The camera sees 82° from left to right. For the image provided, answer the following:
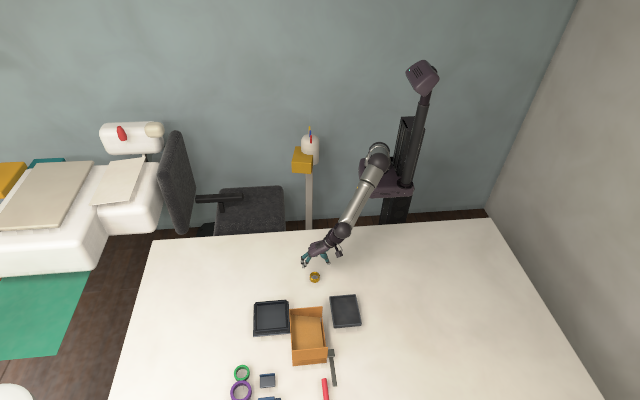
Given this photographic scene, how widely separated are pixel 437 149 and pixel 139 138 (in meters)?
2.05

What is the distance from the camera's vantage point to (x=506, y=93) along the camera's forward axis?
2.56 meters

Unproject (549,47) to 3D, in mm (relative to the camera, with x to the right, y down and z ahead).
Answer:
(1464, -973, 2366)

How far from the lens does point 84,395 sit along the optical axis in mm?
2126

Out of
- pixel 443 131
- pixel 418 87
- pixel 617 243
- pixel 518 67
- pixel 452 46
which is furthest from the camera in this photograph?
pixel 443 131

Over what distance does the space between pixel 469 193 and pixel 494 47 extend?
4.163 feet

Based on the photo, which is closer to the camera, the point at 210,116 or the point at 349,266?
the point at 349,266

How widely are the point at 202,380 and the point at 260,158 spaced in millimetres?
1604

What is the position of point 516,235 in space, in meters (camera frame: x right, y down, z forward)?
(1.537, 0.278, 2.901)

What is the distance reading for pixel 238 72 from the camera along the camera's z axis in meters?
2.25

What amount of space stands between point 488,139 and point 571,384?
1.82 metres

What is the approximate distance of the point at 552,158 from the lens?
8.097 ft

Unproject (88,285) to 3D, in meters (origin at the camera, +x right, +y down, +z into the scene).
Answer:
(-1.661, 0.613, 2.660)

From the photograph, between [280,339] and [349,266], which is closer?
[280,339]

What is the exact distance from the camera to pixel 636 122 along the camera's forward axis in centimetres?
187.5

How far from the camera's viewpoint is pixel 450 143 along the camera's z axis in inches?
110.35

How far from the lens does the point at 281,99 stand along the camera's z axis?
240.1cm

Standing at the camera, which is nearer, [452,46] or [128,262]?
[452,46]

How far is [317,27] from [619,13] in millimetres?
1586

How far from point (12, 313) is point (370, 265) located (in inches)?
64.50

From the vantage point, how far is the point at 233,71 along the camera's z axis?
2.24 meters

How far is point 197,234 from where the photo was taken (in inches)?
117.52

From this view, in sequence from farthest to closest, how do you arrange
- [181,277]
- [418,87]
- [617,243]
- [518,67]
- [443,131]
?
[443,131] → [518,67] → [617,243] → [181,277] → [418,87]
